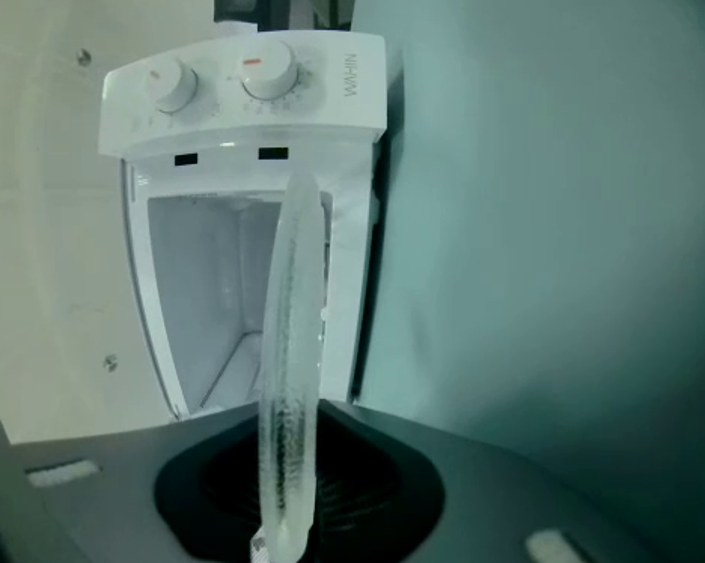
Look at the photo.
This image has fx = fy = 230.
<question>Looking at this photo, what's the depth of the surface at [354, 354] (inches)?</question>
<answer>9.7 inches</answer>
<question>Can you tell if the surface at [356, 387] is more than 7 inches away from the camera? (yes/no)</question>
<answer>yes</answer>
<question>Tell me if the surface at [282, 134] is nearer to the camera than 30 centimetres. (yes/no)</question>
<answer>yes</answer>
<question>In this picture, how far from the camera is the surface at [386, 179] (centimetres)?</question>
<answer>20.8 centimetres</answer>
